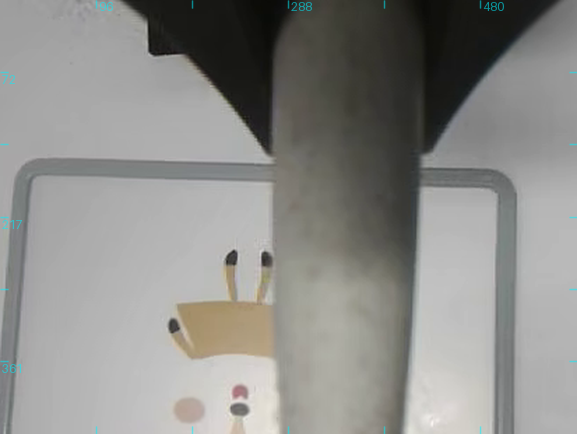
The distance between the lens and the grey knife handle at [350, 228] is 8.4 cm.
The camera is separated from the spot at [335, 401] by 8.4 cm.
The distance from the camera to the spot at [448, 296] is 29.2 cm.
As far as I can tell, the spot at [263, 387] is 29.9 cm from the camera.
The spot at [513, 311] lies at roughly 28.8 cm from the camera.
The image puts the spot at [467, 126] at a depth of 30.3 cm.
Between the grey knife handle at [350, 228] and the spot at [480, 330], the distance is 22.3 cm.
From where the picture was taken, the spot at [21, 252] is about 32.5 cm away.
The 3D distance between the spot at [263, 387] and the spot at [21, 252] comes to 12.7 cm.
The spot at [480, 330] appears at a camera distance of 28.8 cm.
